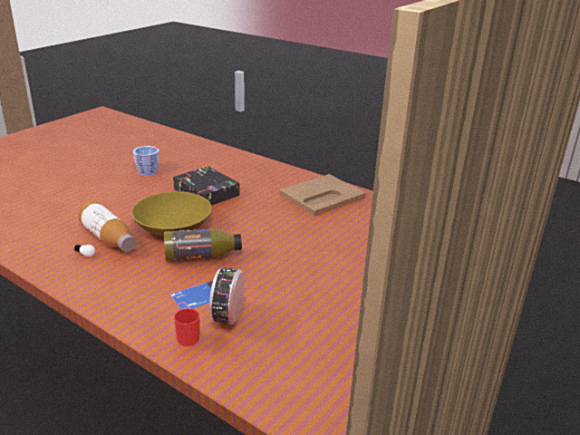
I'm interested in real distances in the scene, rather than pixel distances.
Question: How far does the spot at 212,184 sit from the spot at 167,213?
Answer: 0.13 meters

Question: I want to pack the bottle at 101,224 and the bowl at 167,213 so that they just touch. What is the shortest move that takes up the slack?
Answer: 0.02 meters

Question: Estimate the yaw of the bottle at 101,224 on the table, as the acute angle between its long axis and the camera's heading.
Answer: 44°

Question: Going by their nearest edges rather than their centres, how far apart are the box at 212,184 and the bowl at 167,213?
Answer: 0.02 meters

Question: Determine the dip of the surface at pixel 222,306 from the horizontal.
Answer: 77°

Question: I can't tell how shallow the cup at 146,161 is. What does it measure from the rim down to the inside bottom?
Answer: 0.05 meters

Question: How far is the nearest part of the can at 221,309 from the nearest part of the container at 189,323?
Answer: 0.02 meters

